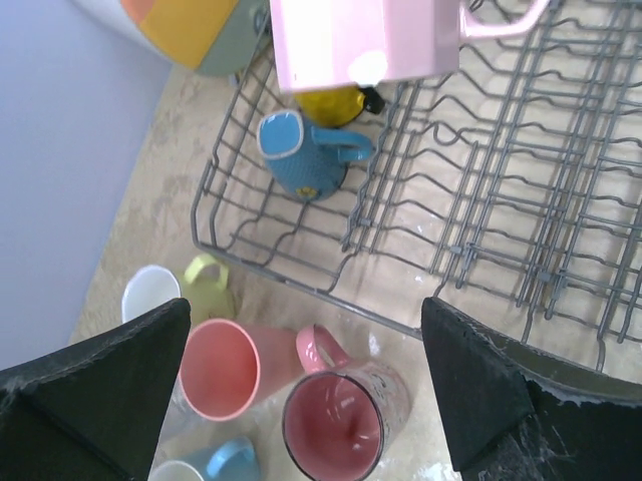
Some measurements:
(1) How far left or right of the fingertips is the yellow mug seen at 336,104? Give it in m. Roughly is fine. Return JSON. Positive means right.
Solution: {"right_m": 0.02}
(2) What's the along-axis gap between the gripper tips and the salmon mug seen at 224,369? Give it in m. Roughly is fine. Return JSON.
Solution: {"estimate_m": 0.10}
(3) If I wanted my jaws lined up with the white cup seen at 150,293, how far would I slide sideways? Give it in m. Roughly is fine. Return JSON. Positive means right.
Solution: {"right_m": -0.19}
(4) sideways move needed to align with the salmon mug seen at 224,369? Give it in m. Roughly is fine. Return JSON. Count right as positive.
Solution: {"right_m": -0.10}
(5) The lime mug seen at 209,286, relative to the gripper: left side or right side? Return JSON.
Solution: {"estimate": "left"}
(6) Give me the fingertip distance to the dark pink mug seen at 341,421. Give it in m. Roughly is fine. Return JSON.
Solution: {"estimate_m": 0.30}
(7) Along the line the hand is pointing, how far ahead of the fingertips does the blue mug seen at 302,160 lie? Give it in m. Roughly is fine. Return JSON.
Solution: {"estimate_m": 0.25}
